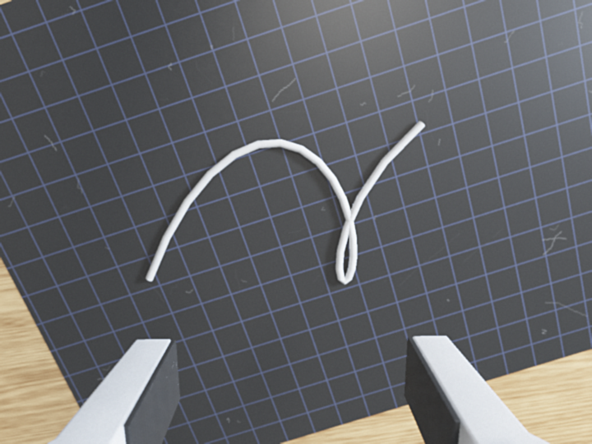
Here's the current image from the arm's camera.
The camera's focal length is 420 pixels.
**Question:** What's the depth to the spot at pixel (110, 263)? A rough figure will do.
**Answer:** 0.34 m.

**Question:** Please identify which of the spot at pixel (196, 43) and the spot at pixel (197, 375) is nearest the camera.
**Answer:** The spot at pixel (196, 43).

**Question:** How far are the spot at pixel (196, 43) and the spot at pixel (409, 335) from each other? A rough figure will do.
**Answer:** 0.29 m.

